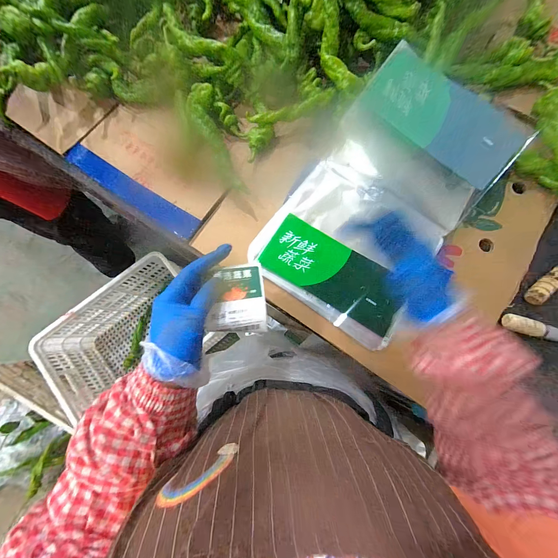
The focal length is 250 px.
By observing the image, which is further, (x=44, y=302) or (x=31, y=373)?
(x=44, y=302)

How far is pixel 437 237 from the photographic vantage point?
396mm

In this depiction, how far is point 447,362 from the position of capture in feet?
0.790

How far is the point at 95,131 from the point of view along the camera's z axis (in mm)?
466

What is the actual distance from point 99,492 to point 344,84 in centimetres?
57.8

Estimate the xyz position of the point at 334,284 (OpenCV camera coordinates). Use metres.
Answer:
(0.090, 0.009, 0.405)

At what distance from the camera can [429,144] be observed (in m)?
0.379

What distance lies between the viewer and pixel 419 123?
0.379 metres

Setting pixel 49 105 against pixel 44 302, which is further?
pixel 44 302

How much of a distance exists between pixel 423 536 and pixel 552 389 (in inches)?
15.37

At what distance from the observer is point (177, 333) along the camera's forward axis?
0.749 ft

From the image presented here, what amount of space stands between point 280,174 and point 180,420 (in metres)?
0.392

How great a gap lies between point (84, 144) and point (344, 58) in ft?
1.584

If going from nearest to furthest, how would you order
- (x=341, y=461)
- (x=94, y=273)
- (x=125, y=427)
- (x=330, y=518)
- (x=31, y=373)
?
(x=330, y=518) < (x=341, y=461) < (x=125, y=427) < (x=31, y=373) < (x=94, y=273)

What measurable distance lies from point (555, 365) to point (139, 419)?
549mm

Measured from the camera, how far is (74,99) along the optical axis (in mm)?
474

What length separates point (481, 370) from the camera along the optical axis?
220 mm

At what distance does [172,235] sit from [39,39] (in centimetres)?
34.3

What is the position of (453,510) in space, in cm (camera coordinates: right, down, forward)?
(11.4, 15.2, 16.5)

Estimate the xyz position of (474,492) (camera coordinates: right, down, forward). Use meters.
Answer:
(0.180, 0.196, 0.231)

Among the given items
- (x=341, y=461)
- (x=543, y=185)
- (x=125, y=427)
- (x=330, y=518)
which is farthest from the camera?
(x=543, y=185)

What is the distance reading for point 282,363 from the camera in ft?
1.310
